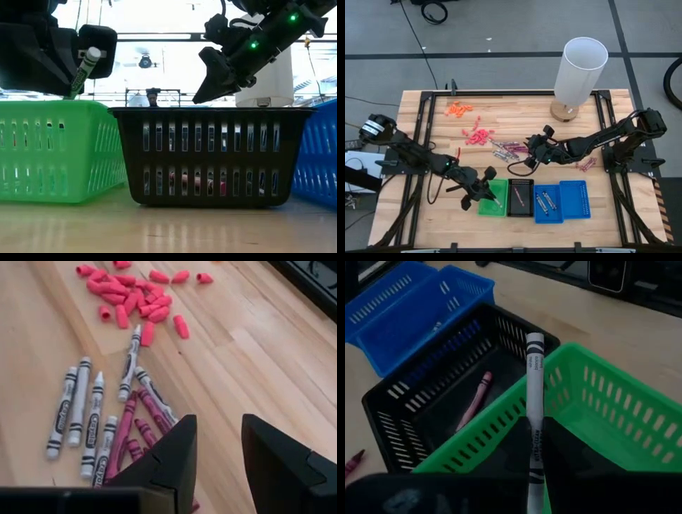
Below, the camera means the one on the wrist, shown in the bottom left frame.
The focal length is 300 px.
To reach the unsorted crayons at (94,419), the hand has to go left.
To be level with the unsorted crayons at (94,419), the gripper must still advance 11 cm.
